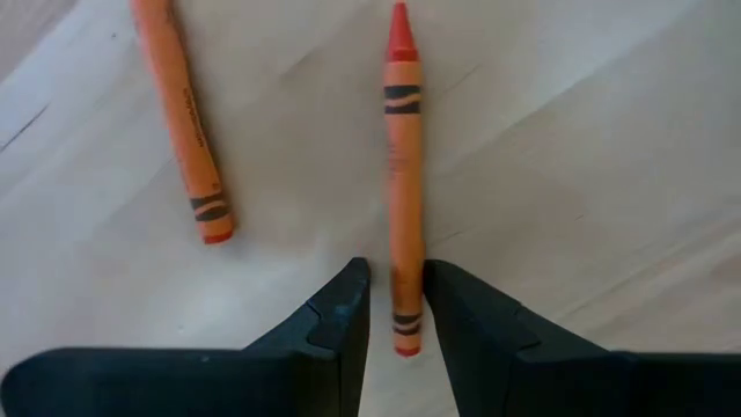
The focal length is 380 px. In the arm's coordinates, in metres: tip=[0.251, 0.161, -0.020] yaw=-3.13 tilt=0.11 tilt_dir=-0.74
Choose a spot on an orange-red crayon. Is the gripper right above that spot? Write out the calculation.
Orange-red crayon: at (403, 174)
Spot straight below the gripper: (407, 277)
Error right in the picture ≈ -0.002 m
Error up in the picture ≈ 0.032 m
Picture right, in the arm's axes = (cos(yaw), sin(yaw)) = (cos(-3.13), sin(-3.13)) = (-1.000, -0.012)
Picture up, in the arm's axes = (-sin(yaw), cos(yaw)) = (0.012, -1.000)
Move = error right × picture right + error up × picture up = -0.002 × (-1.000, -0.012) + 0.032 × (0.012, -1.000) = (0.002, -0.032) m
Target = tip + move = (0.251, 0.161) + (0.002, -0.032) = (0.253, 0.129) m
Length of the move = √(0.002² + (-0.032)²) = 0.032 m
Lined up (within 0.02 m)? 0.032 ≥ 0.02, so no
